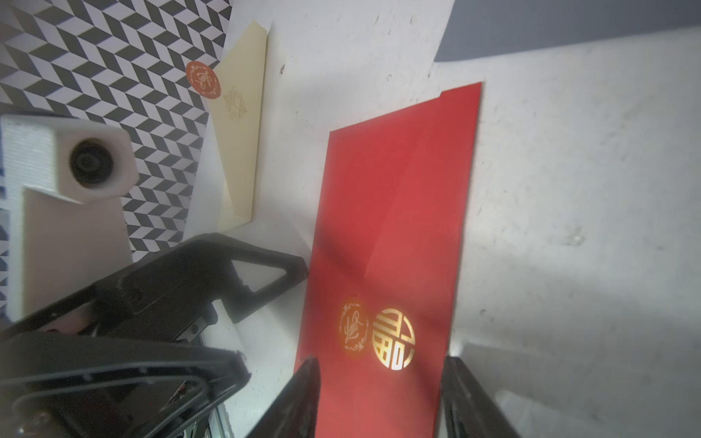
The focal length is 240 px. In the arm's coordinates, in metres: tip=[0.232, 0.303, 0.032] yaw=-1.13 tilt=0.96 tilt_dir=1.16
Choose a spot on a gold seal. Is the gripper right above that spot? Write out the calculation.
Gold seal: pixel (390, 321)
Where the gripper would land: (402, 355)
Gap right in the picture ≈ -0.006 m
Gap up in the picture ≈ 0.013 m
Picture right, in the arm's axes = (cos(yaw), sin(yaw)) = (cos(-1.13), sin(-1.13)) = (0.427, -0.904)
Picture up, in the arm's axes = (-sin(yaw), cos(yaw)) = (0.904, 0.427)
Move = gap right * picture right + gap up * picture up = -0.006 * (0.427, -0.904) + 0.013 * (0.904, 0.427) = (0.009, 0.011) m
Target = tip + move = (0.232, 0.303) + (0.009, 0.011) = (0.241, 0.314) m
Distance to move = sqrt(0.009^2 + 0.011^2) = 0.014 m
Lined up (within 0.02 m)? 0.014 < 0.02, so yes
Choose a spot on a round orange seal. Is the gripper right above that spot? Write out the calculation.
Round orange seal: pixel (203, 78)
Where the gripper would land: (402, 355)
Gap right in the picture ≈ -0.171 m
Gap up in the picture ≈ 0.199 m
Picture right, in the arm's axes = (cos(yaw), sin(yaw)) = (cos(-1.13), sin(-1.13)) = (0.427, -0.904)
Picture up, in the arm's axes = (-sin(yaw), cos(yaw)) = (0.904, 0.427)
Move = gap right * picture right + gap up * picture up = -0.171 * (0.427, -0.904) + 0.199 * (0.904, 0.427) = (0.107, 0.240) m
Target = tip + move = (0.232, 0.303) + (0.107, 0.240) = (0.339, 0.543) m
Distance to move = sqrt(0.107^2 + 0.240^2) = 0.263 m
Lined up (within 0.02 m)? 0.263 >= 0.02, so no
